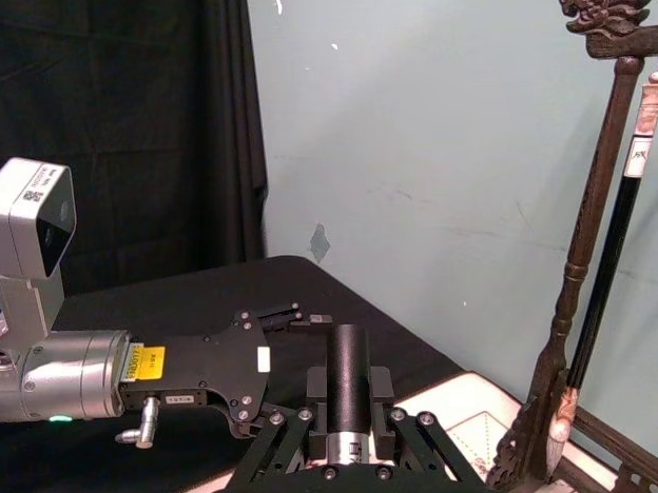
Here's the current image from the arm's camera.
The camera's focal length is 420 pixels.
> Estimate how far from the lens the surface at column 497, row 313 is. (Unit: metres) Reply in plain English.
From the viewpoint of this photo, the surface at column 497, row 313 is 0.444 m away.
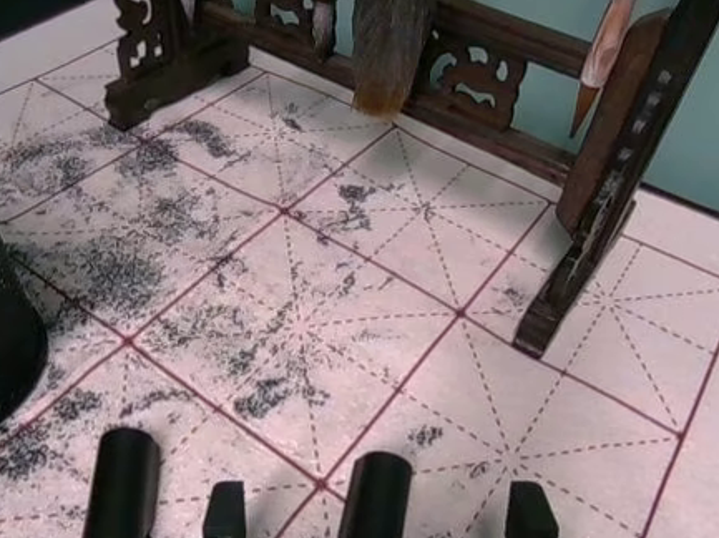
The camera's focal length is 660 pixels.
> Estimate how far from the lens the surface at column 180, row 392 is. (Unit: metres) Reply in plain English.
From the viewpoint of this photo, the surface at column 180, row 392 is 0.247 m away.
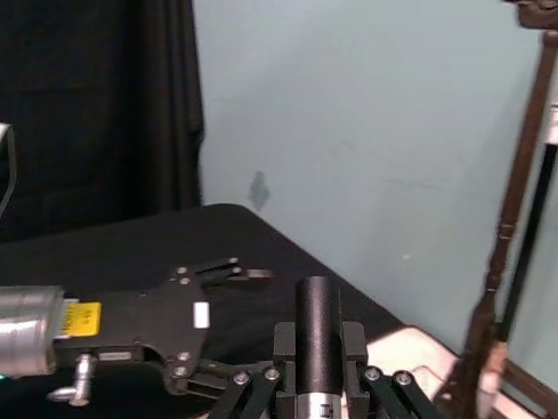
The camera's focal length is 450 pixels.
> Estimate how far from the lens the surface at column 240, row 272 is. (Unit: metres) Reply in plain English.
From the viewpoint of this photo, the surface at column 240, row 272 is 0.350 m away.
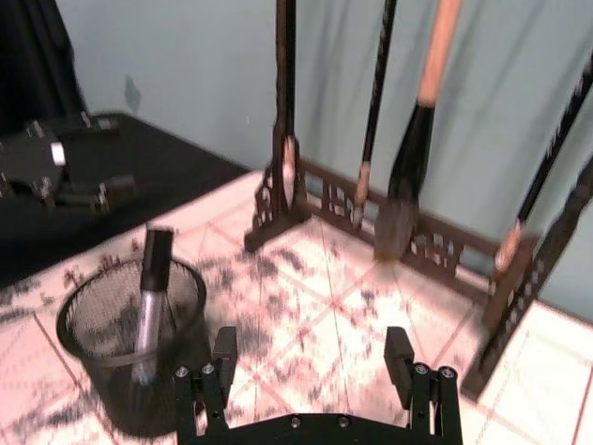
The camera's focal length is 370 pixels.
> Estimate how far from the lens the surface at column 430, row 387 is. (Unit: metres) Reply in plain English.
From the viewpoint of this photo, the surface at column 430, row 387 is 0.141 m away.
